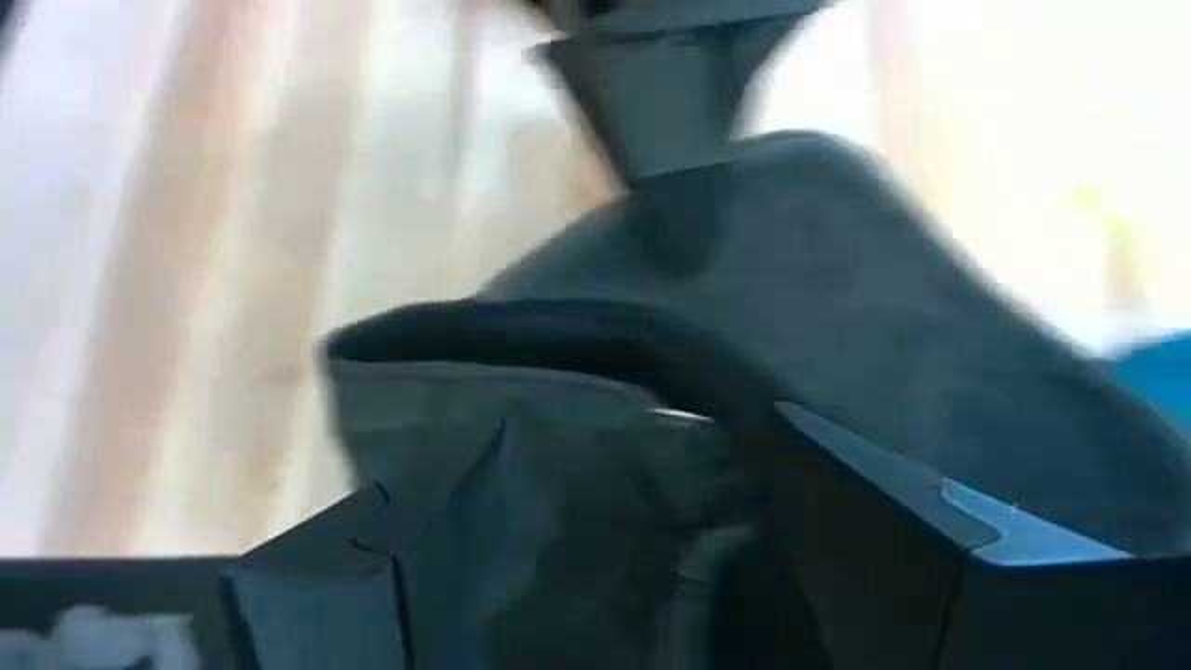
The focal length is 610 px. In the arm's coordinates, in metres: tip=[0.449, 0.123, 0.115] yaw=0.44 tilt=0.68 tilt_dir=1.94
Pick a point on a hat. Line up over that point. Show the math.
Hat: at (596, 447)
Where the gripper would land: (618, 470)
Offset right in the image ~ -0.007 m
Offset up in the image ~ 0.007 m
Image right, in the arm's axes = (cos(yaw), sin(yaw)) = (cos(0.44), sin(0.44)) = (0.905, 0.426)
Image up, in the arm's axes = (-sin(yaw), cos(yaw)) = (-0.426, 0.905)
Move = offset right * image right + offset up * image up = -0.007 * (0.905, 0.426) + 0.007 * (-0.426, 0.905) = (-0.009, 0.003) m
New position = tip + move = (0.449, 0.123) + (-0.009, 0.003) = (0.440, 0.126) m
Length of the move = sqrt((-0.009)**2 + 0.003**2) = 0.009 m
Lined up already (within 0.02 m)? 0.009 < 0.02, so yes
